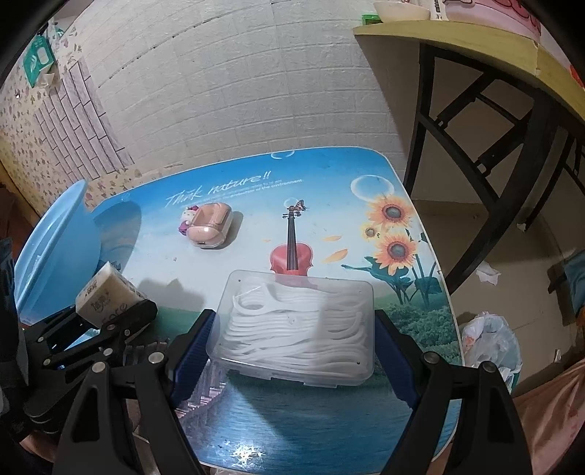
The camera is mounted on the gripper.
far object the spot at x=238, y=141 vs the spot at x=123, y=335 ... spot at x=238, y=141
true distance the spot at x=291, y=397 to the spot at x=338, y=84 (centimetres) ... 70
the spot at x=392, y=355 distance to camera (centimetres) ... 8
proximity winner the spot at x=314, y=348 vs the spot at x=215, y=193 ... spot at x=314, y=348
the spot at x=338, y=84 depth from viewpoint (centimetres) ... 50
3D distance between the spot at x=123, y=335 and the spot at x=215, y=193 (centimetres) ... 20
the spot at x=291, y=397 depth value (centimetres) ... 12
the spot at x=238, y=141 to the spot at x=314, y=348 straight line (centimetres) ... 75
